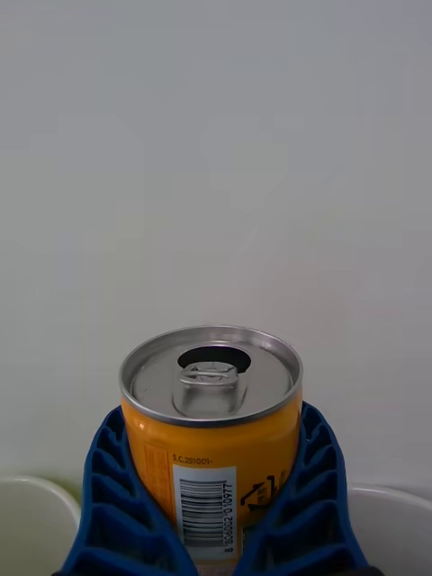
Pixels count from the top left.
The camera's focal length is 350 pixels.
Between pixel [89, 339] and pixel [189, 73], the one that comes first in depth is pixel [189, 73].
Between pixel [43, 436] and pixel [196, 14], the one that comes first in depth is pixel [196, 14].
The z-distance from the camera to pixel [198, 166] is 16 centimeters.
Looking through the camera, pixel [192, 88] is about 15 centimeters away.
